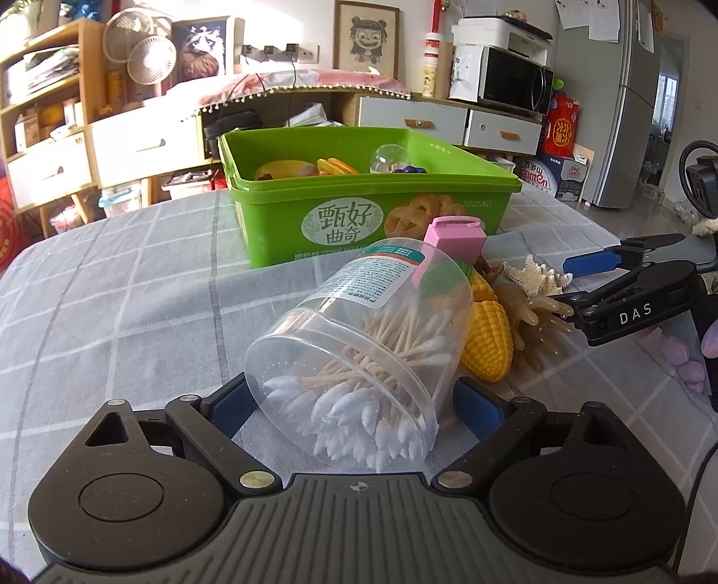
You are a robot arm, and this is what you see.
pixel of the green cookie tub:
(360, 216)
3D dist pixel (252, 164) to pixel (426, 340) (cm):
32.4
pixel (594, 173) camera depth (cm):
142.2
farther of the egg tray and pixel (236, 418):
egg tray not found
true distance pixel (368, 433) to the grey checked tablecloth at (113, 293) (cm):
21.9
depth reading for the pink box (cm):
19.4
the toy corn cob depth value (cm):
15.5
